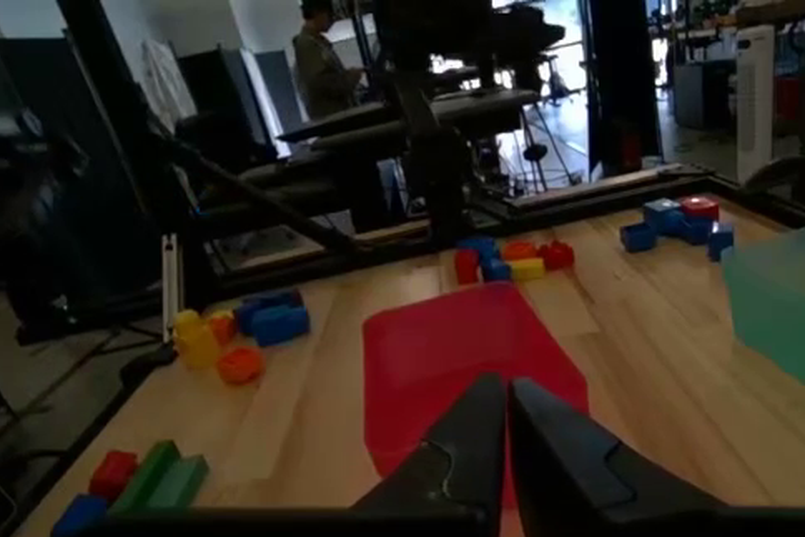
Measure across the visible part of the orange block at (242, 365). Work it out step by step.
Actual size ≈ 4.2 cm
Opposite edges: (221, 376), (261, 356)
Size in the image = √((261 - 221)² + (376 - 356)²) = 45 px
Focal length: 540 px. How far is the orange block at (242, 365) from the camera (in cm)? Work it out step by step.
Depth = focal length × actual size / size in the image = 540 × 4.2 / 45 = 50.4 cm
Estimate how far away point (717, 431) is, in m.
0.34
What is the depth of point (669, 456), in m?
0.33
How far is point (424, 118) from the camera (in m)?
0.73
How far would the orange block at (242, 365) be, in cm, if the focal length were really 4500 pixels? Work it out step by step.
Depth = focal length × actual size / size in the image = 4500 × 4.2 / 45 = 420.0 cm
